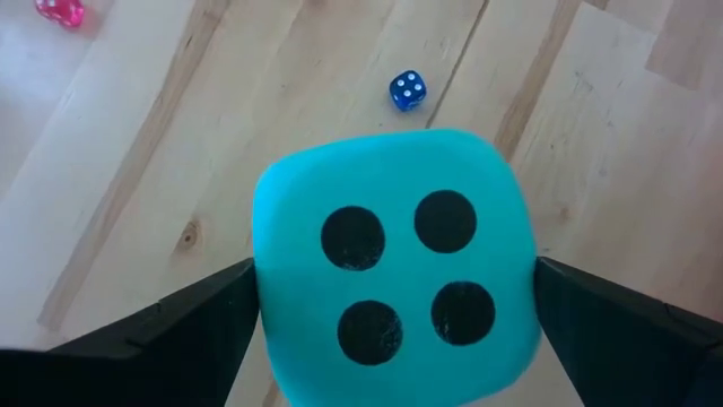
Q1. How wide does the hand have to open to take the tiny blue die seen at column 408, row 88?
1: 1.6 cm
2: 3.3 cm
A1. 1

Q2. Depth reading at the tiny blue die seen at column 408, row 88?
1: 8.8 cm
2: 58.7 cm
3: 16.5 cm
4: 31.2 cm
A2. 3

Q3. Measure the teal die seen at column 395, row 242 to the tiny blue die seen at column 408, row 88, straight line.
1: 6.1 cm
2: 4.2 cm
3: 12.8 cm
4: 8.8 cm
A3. 4

